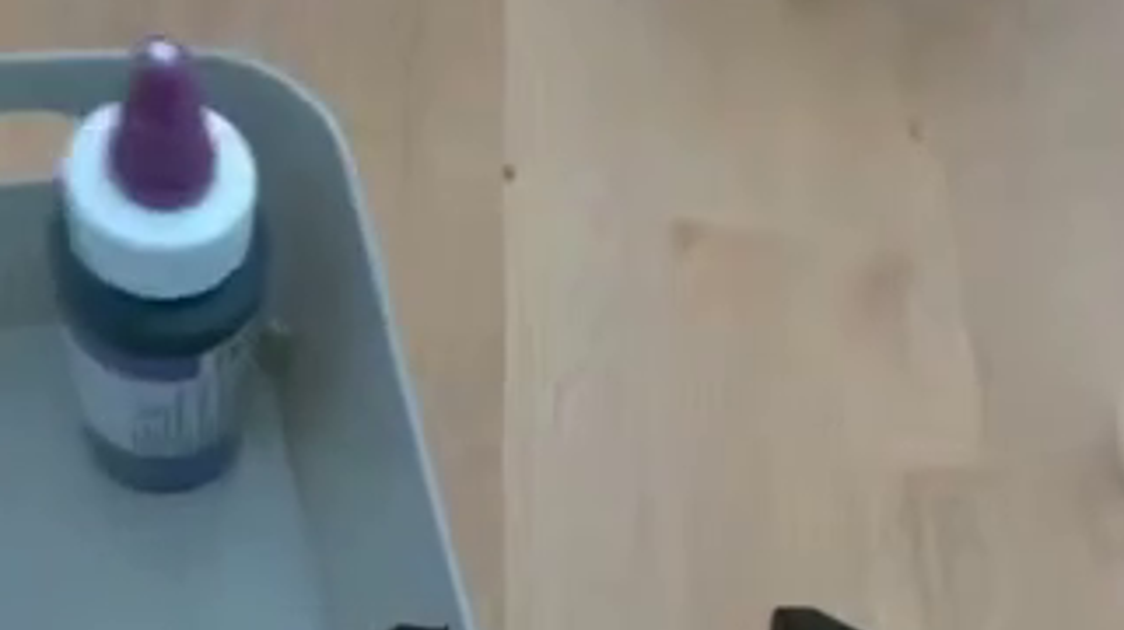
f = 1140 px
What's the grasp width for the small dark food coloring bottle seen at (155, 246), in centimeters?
3.3 cm.
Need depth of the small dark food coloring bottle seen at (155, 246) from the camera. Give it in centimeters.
16.7 cm.
